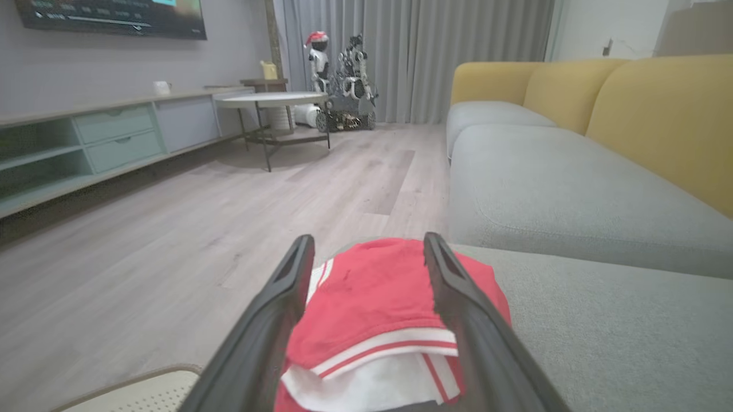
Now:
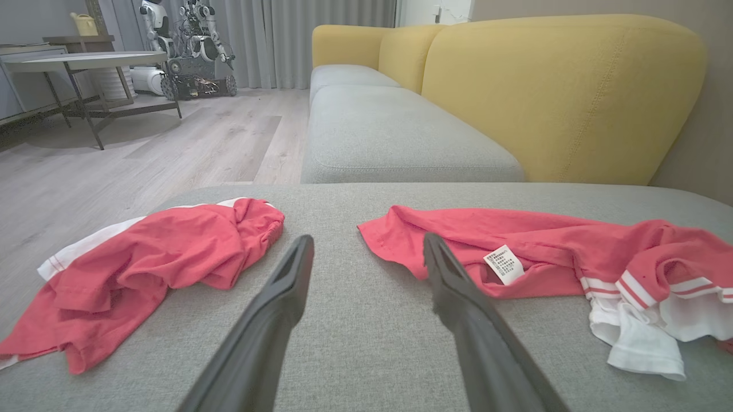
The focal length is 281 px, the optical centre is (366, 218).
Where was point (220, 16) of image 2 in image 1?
[370, 59]
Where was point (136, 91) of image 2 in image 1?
[296, 123]
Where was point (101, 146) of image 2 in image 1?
[269, 169]
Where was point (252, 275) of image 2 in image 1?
hidden
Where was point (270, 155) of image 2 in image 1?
[405, 190]
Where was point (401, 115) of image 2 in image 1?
[580, 167]
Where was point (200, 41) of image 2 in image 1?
[352, 82]
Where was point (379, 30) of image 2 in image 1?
[529, 65]
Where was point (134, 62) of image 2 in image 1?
[304, 101]
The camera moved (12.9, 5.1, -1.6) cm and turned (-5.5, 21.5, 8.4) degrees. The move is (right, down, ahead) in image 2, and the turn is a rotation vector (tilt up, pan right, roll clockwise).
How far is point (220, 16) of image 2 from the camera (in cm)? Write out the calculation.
In image 1: (370, 59)
Lens distortion: too large to triangulate
Estimated depth ~ 295.7 cm
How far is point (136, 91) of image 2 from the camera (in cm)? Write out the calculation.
In image 1: (296, 123)
Lens distortion: too large to triangulate
Estimated depth ~ 279.0 cm
